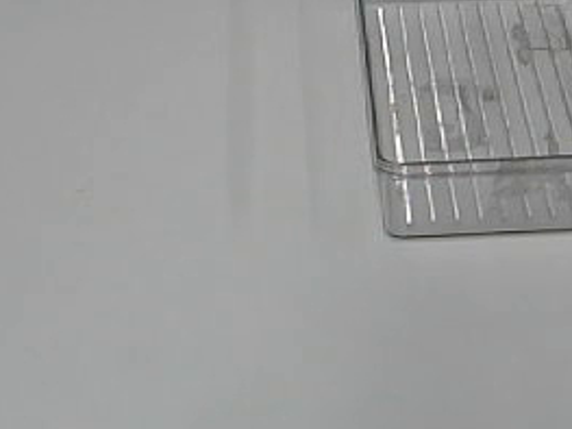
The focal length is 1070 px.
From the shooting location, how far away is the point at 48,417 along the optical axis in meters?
0.420

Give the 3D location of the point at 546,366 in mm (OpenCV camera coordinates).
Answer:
(106, 62, 427)

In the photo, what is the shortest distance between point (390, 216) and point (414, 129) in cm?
6.4

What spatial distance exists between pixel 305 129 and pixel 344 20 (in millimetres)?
89

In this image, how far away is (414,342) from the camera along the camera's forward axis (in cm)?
43.8

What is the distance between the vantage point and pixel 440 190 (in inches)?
18.29

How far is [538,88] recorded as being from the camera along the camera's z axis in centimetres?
54.6

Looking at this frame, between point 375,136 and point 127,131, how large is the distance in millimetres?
133

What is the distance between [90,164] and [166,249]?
67 millimetres

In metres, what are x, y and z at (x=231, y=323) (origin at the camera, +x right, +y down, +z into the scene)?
(-0.023, 0.045, 0.449)

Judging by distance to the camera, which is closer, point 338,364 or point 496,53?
point 338,364

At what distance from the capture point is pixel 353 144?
1.709 feet

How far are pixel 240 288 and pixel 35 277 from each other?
0.087 m

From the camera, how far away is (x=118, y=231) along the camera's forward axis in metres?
0.486

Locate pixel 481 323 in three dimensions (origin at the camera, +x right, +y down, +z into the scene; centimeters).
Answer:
(8.2, 4.6, 44.4)

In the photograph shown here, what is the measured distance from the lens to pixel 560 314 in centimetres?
44.5

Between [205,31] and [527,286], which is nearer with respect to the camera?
[527,286]

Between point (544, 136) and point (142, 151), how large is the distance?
195 mm

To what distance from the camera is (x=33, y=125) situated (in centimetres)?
53.5

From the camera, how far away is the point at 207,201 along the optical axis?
0.497m

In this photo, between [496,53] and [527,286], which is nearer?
[527,286]
